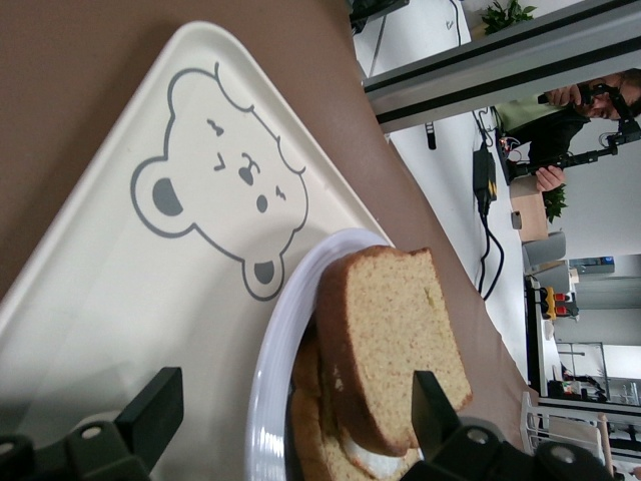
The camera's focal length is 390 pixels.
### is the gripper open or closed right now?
Open, jaws spread apart

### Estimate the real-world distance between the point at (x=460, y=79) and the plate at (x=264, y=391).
27 cm

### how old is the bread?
Can't tell from a photo

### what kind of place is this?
It looks like an indoor lab or workshop with tables, cables and equipment around.

